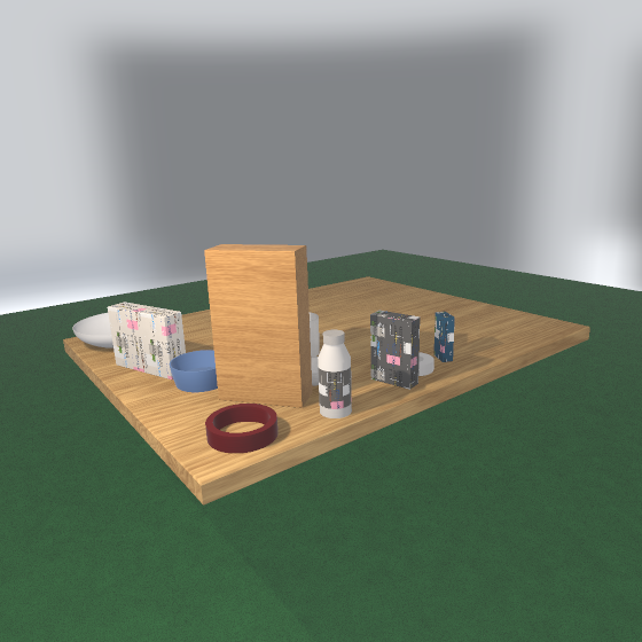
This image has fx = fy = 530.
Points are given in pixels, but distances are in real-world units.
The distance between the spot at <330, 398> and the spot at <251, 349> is 0.14 meters.
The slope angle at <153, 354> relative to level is 90°.
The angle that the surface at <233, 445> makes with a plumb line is 0°.
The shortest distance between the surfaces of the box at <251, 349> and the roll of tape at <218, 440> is 0.05 meters.
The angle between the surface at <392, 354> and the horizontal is 90°.
